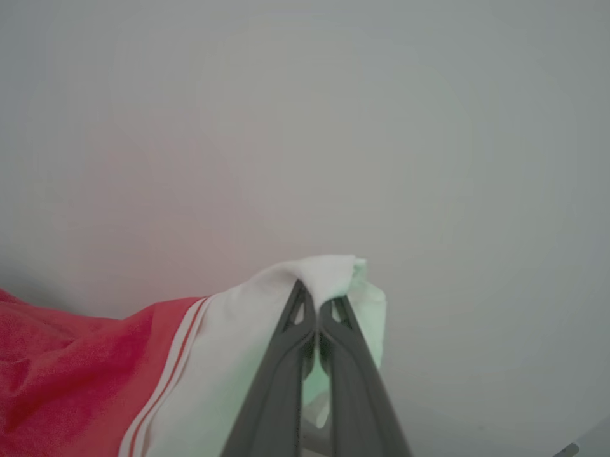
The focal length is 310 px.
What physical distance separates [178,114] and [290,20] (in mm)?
122

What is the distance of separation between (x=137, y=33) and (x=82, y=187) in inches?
6.76

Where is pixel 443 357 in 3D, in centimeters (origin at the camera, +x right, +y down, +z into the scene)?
(15.7, 14.5, 34.0)

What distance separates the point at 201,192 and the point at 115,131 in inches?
3.77

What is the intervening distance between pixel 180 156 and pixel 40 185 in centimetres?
18.6

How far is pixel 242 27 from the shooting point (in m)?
0.25

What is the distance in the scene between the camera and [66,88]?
0.30m

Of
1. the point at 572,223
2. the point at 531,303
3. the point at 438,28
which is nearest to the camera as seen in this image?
the point at 438,28

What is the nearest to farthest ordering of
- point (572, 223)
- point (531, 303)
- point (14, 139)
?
point (572, 223)
point (531, 303)
point (14, 139)

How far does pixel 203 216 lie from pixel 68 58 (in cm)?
17.8

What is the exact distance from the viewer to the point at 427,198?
27.2cm

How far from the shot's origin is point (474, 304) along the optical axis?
0.30 meters

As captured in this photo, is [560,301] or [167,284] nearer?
[560,301]

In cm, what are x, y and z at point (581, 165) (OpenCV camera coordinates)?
(21.5, -4.9, 23.7)

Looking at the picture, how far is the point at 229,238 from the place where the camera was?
13.06 inches

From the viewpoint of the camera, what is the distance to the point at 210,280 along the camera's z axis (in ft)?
1.19

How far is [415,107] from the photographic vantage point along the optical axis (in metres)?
0.25

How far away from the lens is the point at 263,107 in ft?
0.89

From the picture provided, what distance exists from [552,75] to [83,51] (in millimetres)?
373

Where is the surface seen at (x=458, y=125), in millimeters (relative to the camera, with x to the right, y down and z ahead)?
(119, -79, 245)

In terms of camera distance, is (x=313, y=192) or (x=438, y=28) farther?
(x=313, y=192)

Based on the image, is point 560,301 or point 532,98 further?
point 560,301

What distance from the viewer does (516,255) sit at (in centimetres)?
27.6
